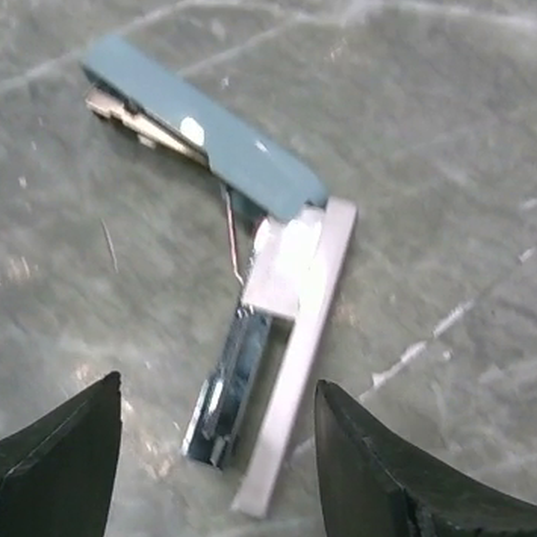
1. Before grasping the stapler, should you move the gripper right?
yes
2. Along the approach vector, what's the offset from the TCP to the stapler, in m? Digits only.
0.077
